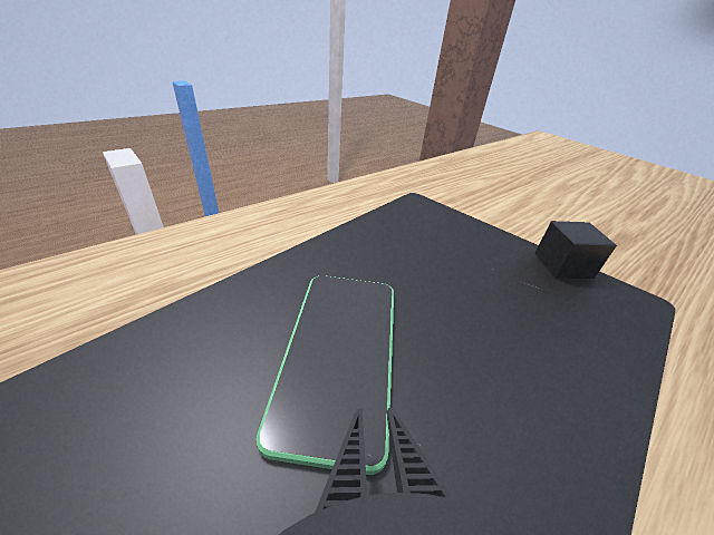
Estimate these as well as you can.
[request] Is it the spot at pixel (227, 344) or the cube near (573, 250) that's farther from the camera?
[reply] The cube near (573, 250)
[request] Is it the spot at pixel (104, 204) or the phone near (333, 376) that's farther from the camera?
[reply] The spot at pixel (104, 204)
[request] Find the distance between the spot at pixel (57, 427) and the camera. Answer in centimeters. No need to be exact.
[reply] About 18 cm
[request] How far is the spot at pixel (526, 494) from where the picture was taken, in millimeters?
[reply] About 173 mm
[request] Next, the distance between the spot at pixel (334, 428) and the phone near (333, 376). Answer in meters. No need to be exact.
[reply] About 0.03 m
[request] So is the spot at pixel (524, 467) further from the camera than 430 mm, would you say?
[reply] No
